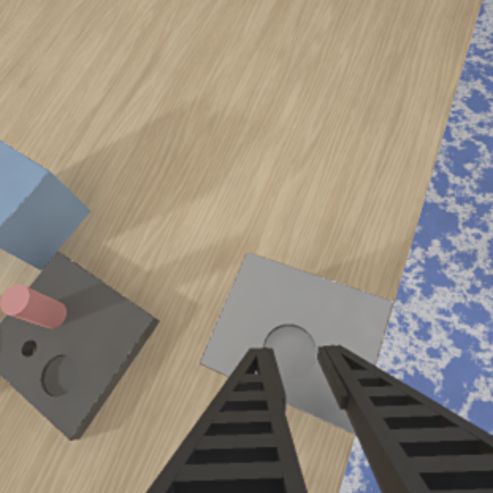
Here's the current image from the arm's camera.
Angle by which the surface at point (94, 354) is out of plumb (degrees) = 90
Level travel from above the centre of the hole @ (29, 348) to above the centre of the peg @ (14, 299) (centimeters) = 2.6
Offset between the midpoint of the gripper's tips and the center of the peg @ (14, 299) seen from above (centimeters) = 16.6
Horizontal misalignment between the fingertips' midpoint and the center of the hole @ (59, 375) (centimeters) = 14.9
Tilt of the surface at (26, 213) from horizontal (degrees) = 89
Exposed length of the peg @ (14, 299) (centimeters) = 4.2
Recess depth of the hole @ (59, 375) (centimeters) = 0.4
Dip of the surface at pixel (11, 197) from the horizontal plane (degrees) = 1
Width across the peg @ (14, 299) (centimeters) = 1.9
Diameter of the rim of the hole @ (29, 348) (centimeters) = 1.1
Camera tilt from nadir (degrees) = 23
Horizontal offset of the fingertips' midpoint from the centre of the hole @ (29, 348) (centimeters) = 17.5
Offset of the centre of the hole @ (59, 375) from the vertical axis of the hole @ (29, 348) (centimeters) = 3.0
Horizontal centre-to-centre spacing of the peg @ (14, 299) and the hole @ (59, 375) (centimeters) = 4.1
